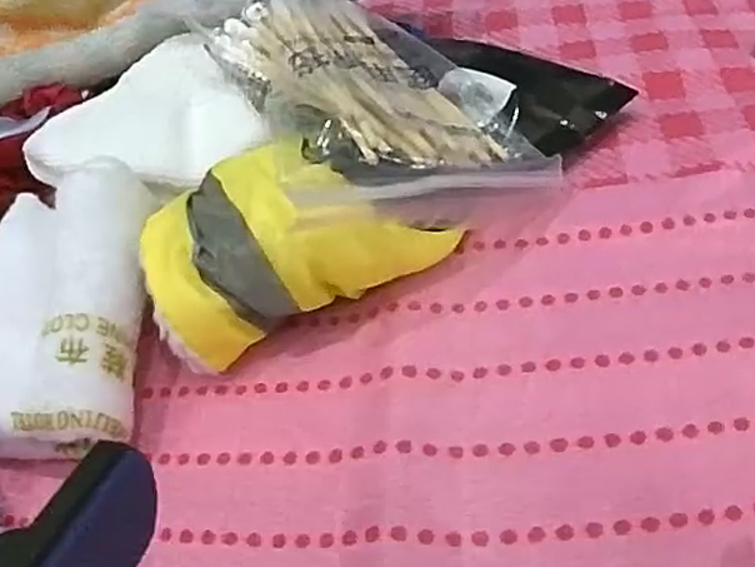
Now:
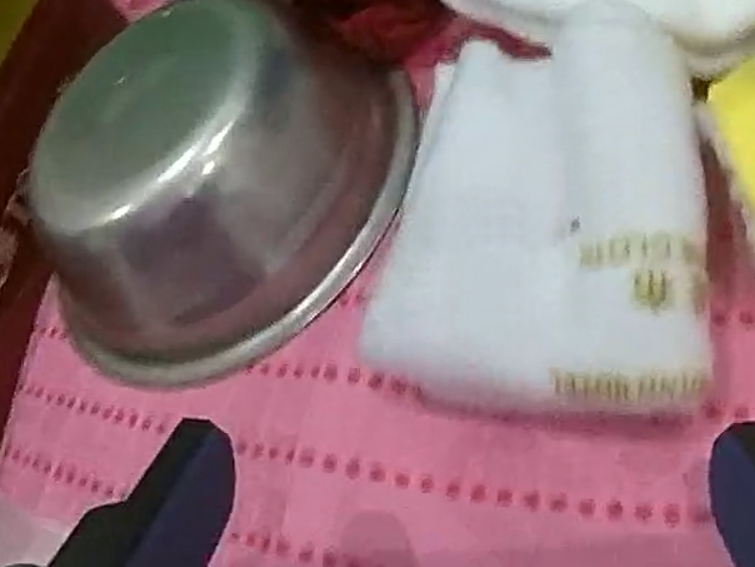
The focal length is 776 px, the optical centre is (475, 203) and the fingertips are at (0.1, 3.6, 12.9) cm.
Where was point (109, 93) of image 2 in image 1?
out of view
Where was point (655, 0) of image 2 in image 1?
[146, 157]
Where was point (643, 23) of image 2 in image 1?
[117, 172]
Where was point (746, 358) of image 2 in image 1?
[176, 418]
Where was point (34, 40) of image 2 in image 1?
out of view
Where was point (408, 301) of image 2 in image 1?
out of view
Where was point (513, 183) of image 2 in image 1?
[19, 290]
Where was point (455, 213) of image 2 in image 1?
out of view
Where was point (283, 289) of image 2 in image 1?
out of view
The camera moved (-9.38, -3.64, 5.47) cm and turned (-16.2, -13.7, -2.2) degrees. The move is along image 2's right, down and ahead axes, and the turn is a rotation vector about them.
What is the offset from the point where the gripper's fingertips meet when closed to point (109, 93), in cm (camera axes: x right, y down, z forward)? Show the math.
In image 1: out of view, so can't triangulate
Depth ≈ 21.5 cm
Right of the camera ≈ -11.1 cm
Down from the camera ≈ -3.3 cm
Offset = (right, down, depth) − fingertips = (-11.1, -3.3, 21.5) − (0.1, 3.6, 12.9) = (-11.2, -6.9, 8.6) cm
Between the fingers? no
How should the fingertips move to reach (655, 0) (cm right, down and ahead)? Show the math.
In image 1: (146, 157)
Lens distortion: too large to triangulate
Depth ≈ 19.0 cm
Right of the camera ≈ 4.6 cm
Down from the camera ≈ -5.2 cm
Offset = (right, down, depth) − fingertips = (4.6, -5.2, 19.0) − (0.1, 3.6, 12.9) = (4.5, -8.8, 6.1) cm
Between the fingers? no
